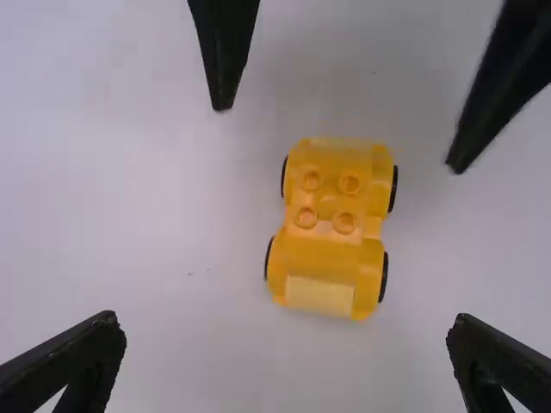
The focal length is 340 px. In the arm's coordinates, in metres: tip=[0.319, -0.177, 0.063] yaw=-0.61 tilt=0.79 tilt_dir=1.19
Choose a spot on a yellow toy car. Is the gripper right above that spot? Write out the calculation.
Yellow toy car: pixel (323, 267)
Going straight down, the gripper lands at: (324, 324)
Error right in the image ≈ 0.006 m
Error up in the image ≈ 0.025 m
Image right, in the arm's axes = (cos(yaw), sin(yaw)) = (cos(-0.61), sin(-0.61)) = (0.820, -0.573)
Image up, in the arm's axes = (-sin(yaw), cos(yaw)) = (0.573, 0.820)
Move = error right * image right + error up * image up = 0.006 * (0.820, -0.573) + 0.025 * (0.573, 0.820) = (0.019, 0.017) m
New position = tip + move = (0.319, -0.177) + (0.019, 0.017) = (0.338, -0.160) m
Distance to move = sqrt(0.019^2 + 0.017^2) = 0.025 m
Lined up (within 0.02 m)? 0.025 >= 0.02, so no
